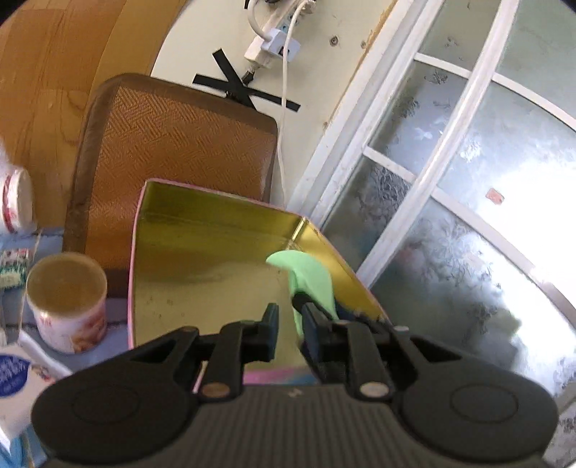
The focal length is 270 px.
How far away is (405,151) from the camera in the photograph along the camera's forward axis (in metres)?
0.50

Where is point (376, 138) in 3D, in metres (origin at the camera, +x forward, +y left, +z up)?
(0.549, -0.183, 0.246)

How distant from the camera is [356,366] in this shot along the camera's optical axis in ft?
0.22

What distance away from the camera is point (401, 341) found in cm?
8.4

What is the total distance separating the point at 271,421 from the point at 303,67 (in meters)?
0.55

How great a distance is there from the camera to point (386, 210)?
53.5 cm

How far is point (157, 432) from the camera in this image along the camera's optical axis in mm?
41

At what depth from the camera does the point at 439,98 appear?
432 mm

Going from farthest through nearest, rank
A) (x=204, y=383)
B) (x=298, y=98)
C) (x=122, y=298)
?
(x=298, y=98) → (x=122, y=298) → (x=204, y=383)

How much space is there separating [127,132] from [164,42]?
0.477 ft

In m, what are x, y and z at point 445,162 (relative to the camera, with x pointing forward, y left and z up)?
(0.407, -0.269, 0.152)

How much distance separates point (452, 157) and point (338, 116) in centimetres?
27.2

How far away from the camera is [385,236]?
489 mm

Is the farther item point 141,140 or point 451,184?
point 451,184

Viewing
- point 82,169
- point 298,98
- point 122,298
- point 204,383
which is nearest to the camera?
point 204,383

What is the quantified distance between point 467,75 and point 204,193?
557 millimetres

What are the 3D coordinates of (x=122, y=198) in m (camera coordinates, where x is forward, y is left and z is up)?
(0.333, 0.255, 0.073)

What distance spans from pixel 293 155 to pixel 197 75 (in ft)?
0.94

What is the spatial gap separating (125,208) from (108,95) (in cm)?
17.2

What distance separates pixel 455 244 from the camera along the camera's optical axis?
0.41 metres

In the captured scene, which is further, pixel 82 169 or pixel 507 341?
pixel 507 341

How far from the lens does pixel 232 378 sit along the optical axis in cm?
6.4

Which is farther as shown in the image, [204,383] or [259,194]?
[259,194]
